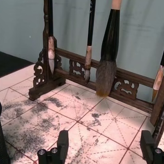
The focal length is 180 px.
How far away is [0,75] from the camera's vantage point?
478 millimetres

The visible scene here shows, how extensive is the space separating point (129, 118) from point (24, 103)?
21.2 cm

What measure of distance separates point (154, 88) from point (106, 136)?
11.5 cm

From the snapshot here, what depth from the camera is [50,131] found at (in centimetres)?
31.1

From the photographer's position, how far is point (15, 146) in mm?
282

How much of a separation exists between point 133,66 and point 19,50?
14.59 inches

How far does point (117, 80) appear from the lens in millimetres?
300

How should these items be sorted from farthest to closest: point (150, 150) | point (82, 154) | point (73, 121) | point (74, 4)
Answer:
point (74, 4), point (73, 121), point (82, 154), point (150, 150)

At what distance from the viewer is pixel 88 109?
0.36 metres

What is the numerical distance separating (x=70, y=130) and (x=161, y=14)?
0.28m

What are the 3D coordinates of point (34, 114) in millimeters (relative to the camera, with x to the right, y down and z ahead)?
(-89, 61, 348)

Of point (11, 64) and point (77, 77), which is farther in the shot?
point (11, 64)

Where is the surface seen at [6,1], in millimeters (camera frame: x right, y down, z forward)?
(-216, -233, 532)

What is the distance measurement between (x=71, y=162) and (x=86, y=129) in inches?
2.69

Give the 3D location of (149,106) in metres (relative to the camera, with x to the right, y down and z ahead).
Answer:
(0.109, 0.040, 0.282)

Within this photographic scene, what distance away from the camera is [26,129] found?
1.029 ft

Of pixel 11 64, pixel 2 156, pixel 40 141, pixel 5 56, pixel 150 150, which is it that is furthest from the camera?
pixel 5 56

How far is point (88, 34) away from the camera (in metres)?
0.29

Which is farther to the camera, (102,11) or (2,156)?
(102,11)

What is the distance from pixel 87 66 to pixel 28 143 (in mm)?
157

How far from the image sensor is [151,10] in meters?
0.34

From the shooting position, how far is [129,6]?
1.164 ft

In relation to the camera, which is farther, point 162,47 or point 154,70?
point 154,70
